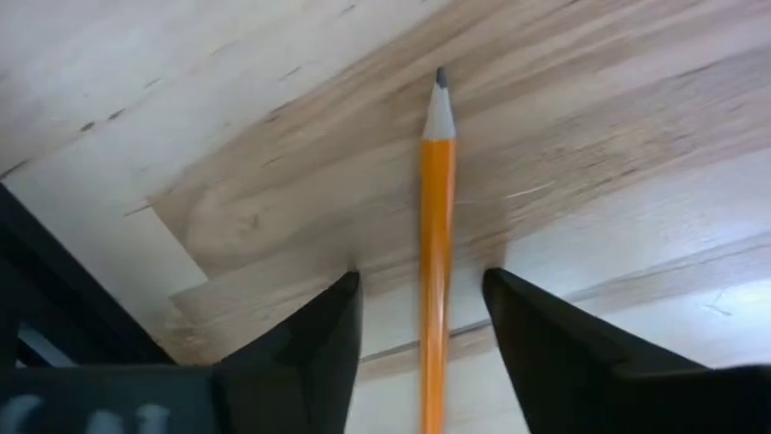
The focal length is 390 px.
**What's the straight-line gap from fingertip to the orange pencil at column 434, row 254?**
I'd put it at 13 mm.

